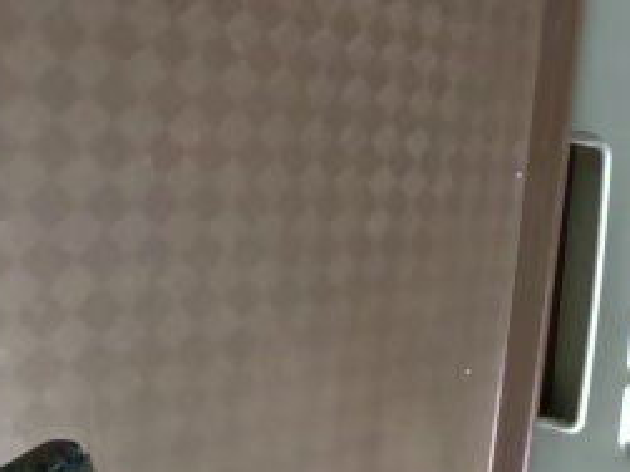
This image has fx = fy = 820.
The spot at pixel [111, 247] is at a depth of 287 millimeters.
The image puts the spot at pixel [74, 91] at a depth of 270 millimeters.
The distance between the camera and the spot at pixel [508, 16] comes out to 374 millimeters.
